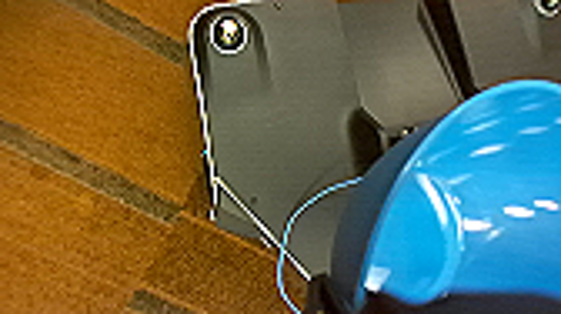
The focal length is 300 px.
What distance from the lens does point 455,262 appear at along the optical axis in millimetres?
175

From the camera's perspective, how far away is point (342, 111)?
0.43 m

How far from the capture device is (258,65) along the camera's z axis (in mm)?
423

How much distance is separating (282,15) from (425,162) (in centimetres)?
34.5

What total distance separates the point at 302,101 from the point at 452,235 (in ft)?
0.94

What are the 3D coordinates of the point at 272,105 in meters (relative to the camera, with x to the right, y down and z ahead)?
(-0.011, -0.072, 0.419)

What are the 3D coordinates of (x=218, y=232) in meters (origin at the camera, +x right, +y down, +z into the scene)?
(-0.142, 0.173, 0.699)

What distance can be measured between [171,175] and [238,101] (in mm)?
349

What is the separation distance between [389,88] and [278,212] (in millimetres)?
247

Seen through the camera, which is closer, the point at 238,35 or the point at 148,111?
the point at 238,35

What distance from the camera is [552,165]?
0.515ft

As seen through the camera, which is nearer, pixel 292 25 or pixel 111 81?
pixel 292 25

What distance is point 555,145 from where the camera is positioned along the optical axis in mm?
151

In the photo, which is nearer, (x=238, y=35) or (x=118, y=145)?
(x=238, y=35)

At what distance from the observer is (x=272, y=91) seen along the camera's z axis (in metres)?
0.42

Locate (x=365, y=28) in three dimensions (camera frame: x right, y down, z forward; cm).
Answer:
(12.9, -19.5, 45.7)

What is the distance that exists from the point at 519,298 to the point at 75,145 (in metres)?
0.77

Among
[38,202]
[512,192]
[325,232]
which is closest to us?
[512,192]

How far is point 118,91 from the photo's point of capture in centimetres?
67.2

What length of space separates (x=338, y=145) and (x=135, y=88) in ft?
1.64

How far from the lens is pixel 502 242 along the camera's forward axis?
17.5cm

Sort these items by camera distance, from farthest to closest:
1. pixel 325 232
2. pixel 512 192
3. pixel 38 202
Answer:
pixel 38 202, pixel 325 232, pixel 512 192

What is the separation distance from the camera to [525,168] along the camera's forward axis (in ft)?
0.54
